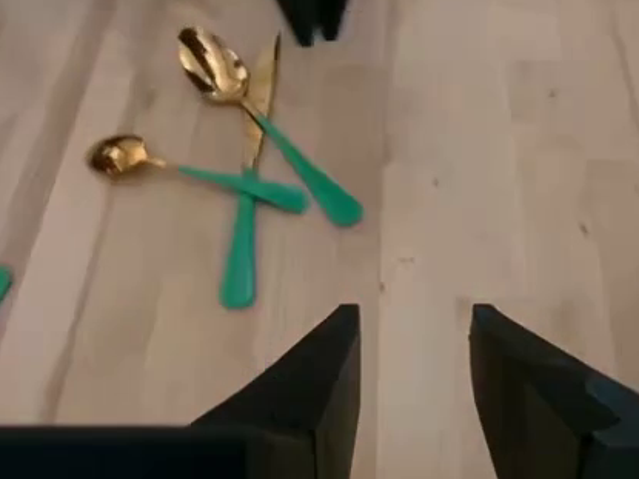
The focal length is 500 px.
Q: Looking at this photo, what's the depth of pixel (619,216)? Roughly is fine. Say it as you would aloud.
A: three hundred fifteen millimetres
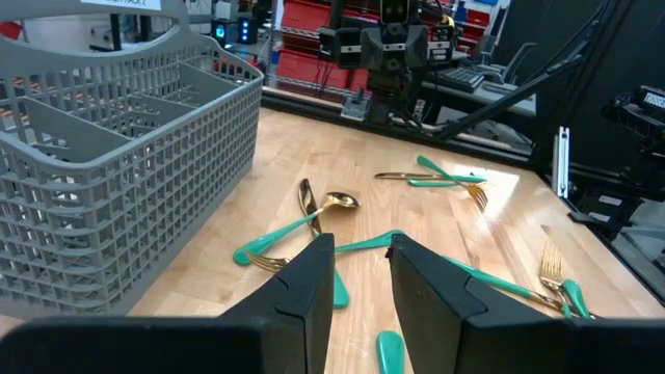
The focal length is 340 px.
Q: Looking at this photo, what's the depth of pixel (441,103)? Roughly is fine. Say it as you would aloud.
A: one thousand one hundred thirty-eight millimetres
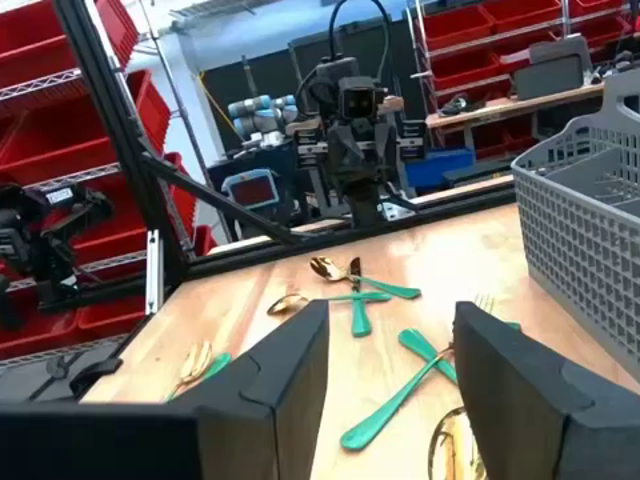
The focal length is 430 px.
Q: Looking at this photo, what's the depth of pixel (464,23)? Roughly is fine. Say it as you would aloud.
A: three thousand five hundred fifty-four millimetres
